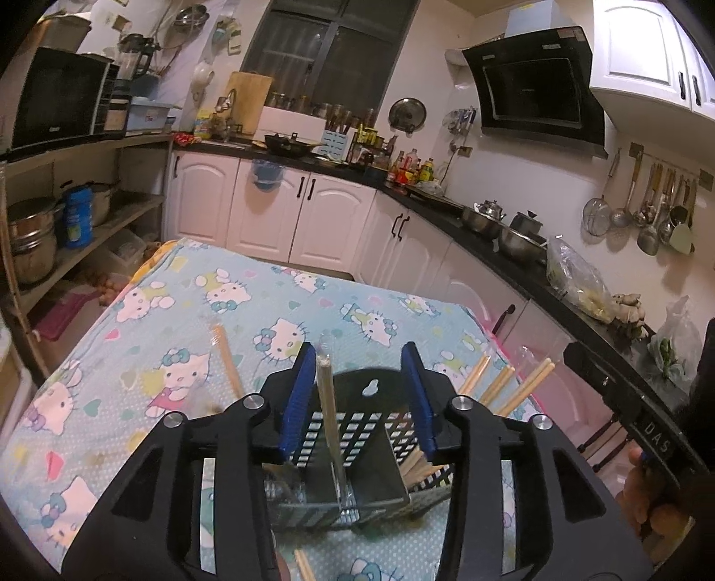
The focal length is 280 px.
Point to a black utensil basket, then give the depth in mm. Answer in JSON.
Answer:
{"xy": [358, 428], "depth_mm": 201}

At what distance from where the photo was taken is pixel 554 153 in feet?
3.24

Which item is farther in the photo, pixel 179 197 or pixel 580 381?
pixel 179 197

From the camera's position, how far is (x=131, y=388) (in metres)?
0.22

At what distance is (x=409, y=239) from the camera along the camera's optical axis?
119.1 centimetres

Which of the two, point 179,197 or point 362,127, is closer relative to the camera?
point 179,197

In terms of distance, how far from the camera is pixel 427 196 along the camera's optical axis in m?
1.19

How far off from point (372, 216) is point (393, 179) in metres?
0.47

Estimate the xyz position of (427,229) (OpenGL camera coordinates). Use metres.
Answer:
(0.281, 0.220, -1.063)

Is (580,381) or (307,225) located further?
(307,225)

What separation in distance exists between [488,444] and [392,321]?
49.4 cm

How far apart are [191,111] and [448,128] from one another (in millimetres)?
1907

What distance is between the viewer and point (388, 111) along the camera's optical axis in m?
1.83

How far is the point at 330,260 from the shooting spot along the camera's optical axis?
1.76 metres

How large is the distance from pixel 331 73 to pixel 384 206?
1277 mm

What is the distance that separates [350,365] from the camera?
1.313ft

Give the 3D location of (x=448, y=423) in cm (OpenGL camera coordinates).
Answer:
(2.7, -4.1, -7.1)

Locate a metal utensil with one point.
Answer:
[329,403]

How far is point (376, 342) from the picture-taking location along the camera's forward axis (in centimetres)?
47.1
